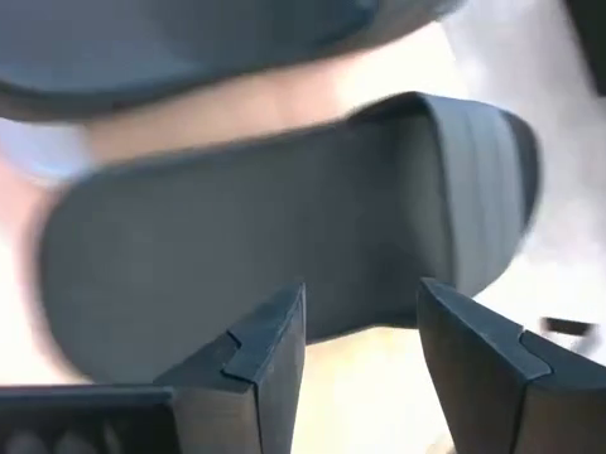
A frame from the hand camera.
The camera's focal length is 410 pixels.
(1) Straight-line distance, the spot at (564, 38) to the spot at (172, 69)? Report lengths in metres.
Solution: Roughly 2.461 m
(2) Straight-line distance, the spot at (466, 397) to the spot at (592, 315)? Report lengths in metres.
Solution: Roughly 2.375 m
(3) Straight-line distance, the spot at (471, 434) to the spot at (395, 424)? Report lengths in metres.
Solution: Roughly 0.141 m
